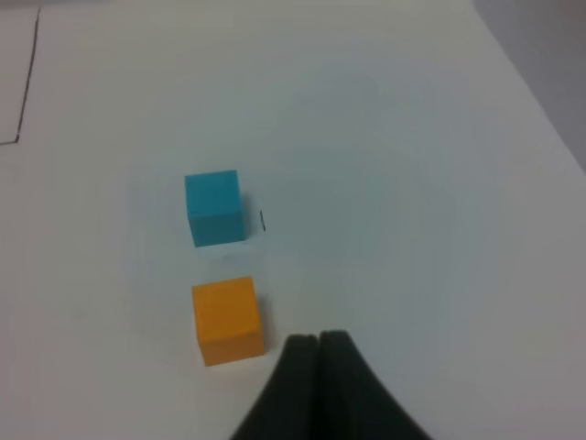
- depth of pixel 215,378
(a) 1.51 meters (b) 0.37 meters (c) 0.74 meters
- b
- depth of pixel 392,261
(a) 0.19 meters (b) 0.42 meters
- b
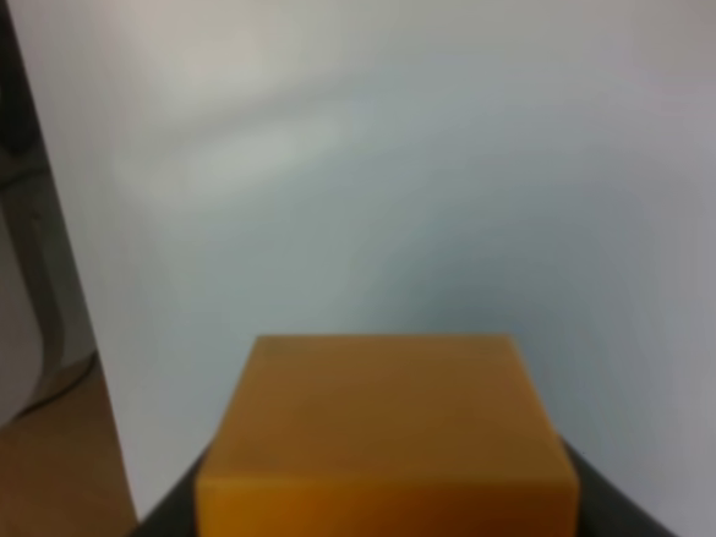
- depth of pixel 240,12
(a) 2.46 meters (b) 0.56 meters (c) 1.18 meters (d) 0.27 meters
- d
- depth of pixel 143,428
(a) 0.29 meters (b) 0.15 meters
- a
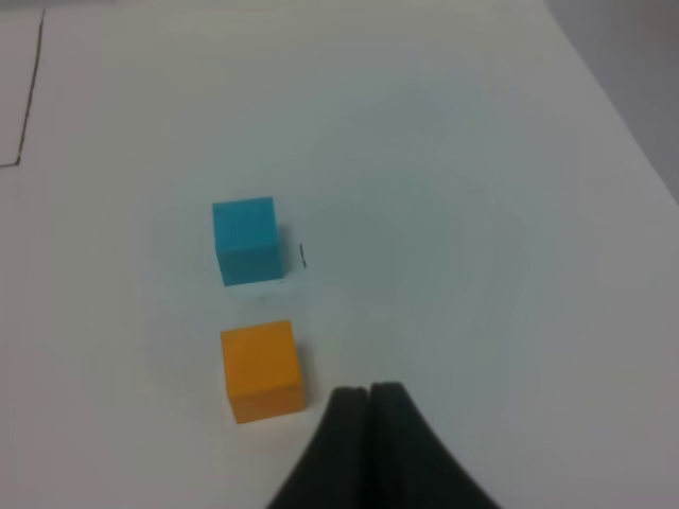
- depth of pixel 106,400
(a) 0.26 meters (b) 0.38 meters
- b
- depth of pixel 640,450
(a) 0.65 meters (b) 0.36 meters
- b
